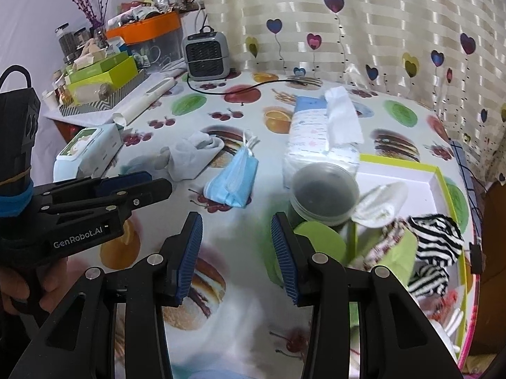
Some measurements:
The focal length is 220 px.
Which half, top or bottom, does the white rolled cloth @ (381, 205) occupy after the frame is given a three-quarter turn anticlockwise?
bottom

If a pointer moved straight across the picture from left to right, would it pass the lidded plastic jar before the folded blue face mask?
no

Scrolling through this picture from its upper end, which of the green lid or the tissue pack do you come across first?
the tissue pack

If a card slides sideways across the lens and the folded blue face mask is still visible after the lidded plastic jar is hidden, which side did the card come from, left or right?
right

If someone at the camera is told to take the rightmost of the two, which do they pick, the crumpled white sock @ (190, 154) or the tissue pack?
the tissue pack

